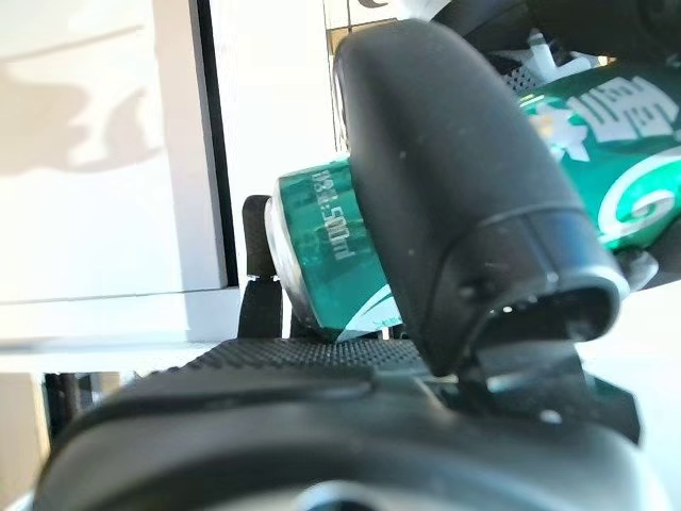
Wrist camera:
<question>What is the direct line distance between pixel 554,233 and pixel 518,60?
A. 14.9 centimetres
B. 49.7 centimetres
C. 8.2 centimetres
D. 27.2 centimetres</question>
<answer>A. 14.9 centimetres</answer>
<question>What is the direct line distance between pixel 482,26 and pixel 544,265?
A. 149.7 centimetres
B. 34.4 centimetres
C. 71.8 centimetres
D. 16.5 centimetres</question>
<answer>D. 16.5 centimetres</answer>
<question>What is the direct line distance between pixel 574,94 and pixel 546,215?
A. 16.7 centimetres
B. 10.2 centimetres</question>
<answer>B. 10.2 centimetres</answer>
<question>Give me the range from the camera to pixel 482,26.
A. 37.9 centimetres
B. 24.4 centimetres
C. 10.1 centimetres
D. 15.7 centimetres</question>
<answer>D. 15.7 centimetres</answer>
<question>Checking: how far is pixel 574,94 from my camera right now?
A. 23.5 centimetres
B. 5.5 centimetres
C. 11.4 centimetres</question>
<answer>C. 11.4 centimetres</answer>
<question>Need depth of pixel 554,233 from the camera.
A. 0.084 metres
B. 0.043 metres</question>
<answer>B. 0.043 metres</answer>
